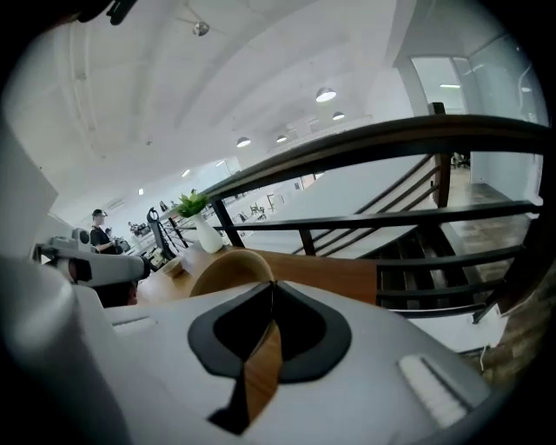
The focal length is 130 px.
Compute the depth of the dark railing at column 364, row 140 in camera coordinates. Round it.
The dark railing at column 364, row 140 sits about 23 centimeters away.

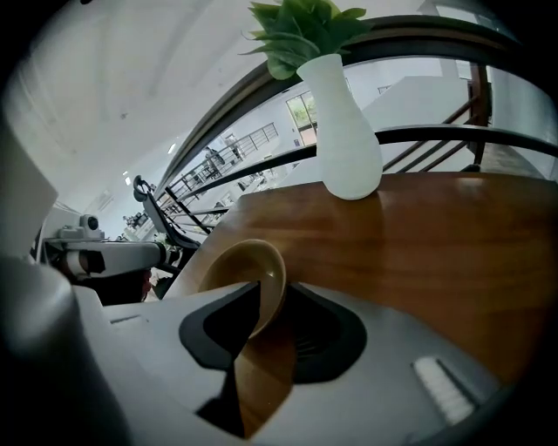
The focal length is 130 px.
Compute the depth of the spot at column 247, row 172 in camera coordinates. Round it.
The spot at column 247, row 172 sits about 48 centimeters away.

